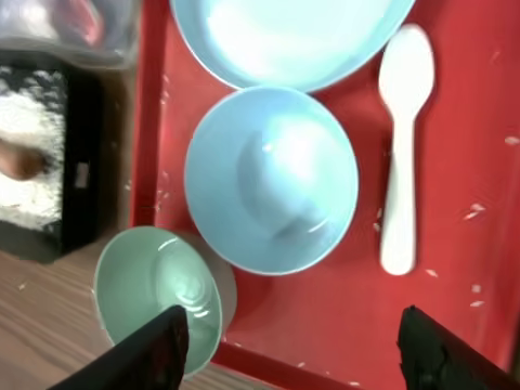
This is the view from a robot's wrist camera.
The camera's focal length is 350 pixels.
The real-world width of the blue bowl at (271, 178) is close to 12 cm.
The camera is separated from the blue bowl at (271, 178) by 27 cm.
